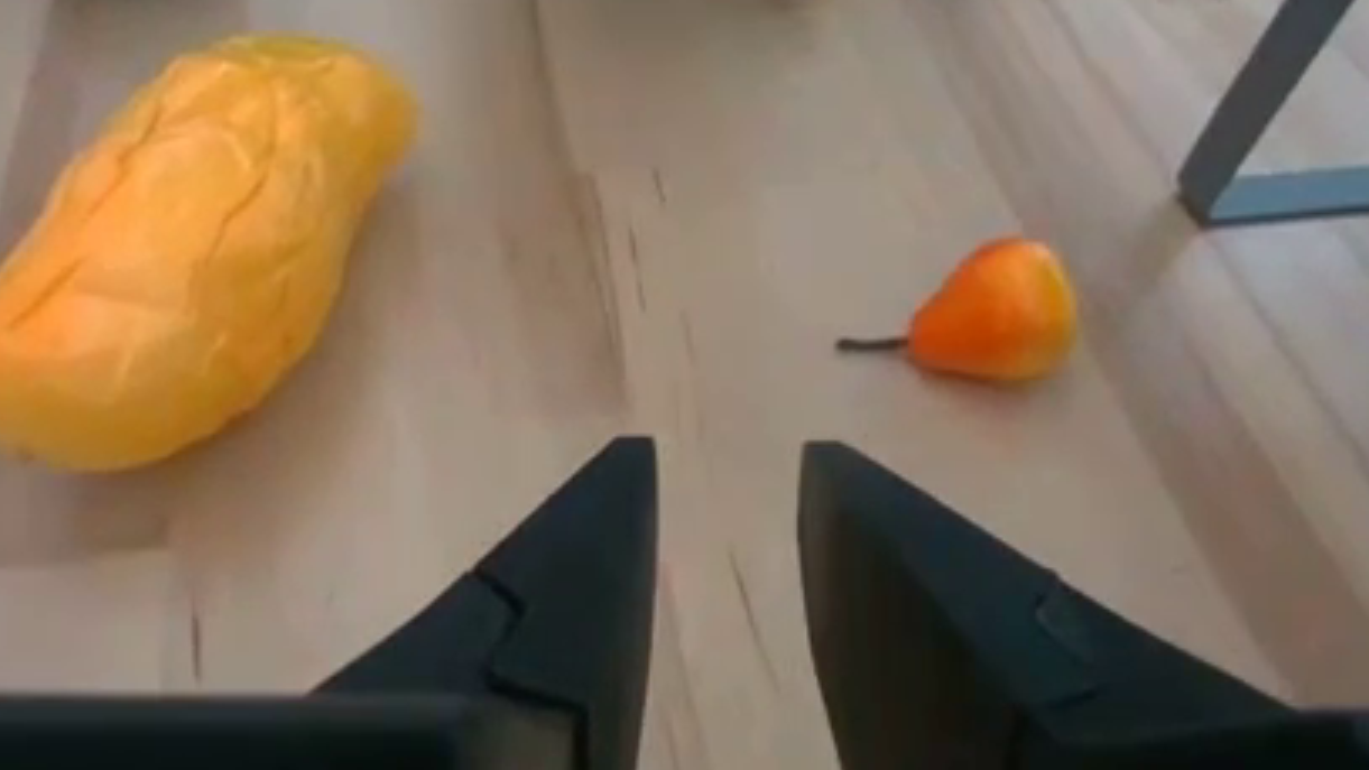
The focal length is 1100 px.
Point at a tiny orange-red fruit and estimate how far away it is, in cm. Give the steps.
Location: (997, 311)
Edges: (938, 286), (1006, 382)
Size in the image = √((1006 − 938)² + (382 − 286)²) = 118 px
True size ≈ 2.5 cm
Distance = focal length × true size ÷ size in the image = 1100 × 2.5 ÷ 118 = 23.3 cm
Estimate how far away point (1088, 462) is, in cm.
23.7
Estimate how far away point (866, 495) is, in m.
0.089
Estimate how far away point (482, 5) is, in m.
0.327
